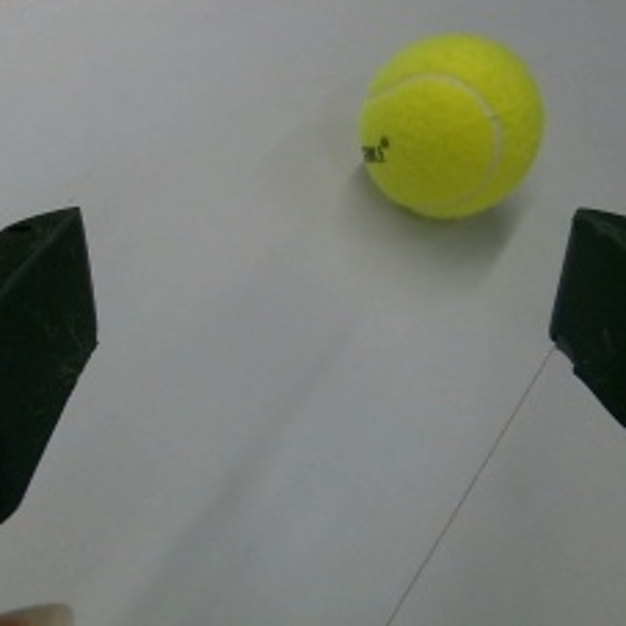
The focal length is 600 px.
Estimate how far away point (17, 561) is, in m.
0.166
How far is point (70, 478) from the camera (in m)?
0.178
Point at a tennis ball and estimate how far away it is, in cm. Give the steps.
Location: (450, 114)
Endpoints: (421, 214), (481, 36)
Size in the image = √((481 - 421)² + (214 - 36)²) = 188 px
Physical size ≈ 6.3 cm
Depth = focal length · physical size / size in the image = 600 · 6.3 / 188 = 20.1 cm
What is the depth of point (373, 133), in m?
0.215
